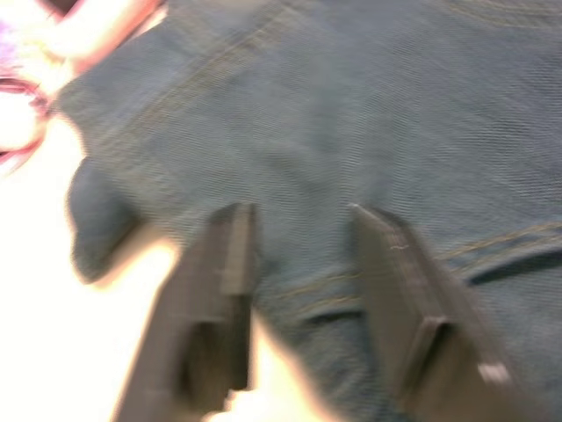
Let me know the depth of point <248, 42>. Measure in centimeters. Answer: Somewhere near 14.5 centimeters.
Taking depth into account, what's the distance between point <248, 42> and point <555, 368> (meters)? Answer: Straight line: 0.147 meters.
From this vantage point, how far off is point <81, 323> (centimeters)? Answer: 17.3 centimeters from the camera.
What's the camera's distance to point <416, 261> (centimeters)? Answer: About 6.8 centimeters.
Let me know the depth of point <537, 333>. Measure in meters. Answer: Close to 0.078 meters.
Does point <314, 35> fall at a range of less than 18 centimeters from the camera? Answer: yes
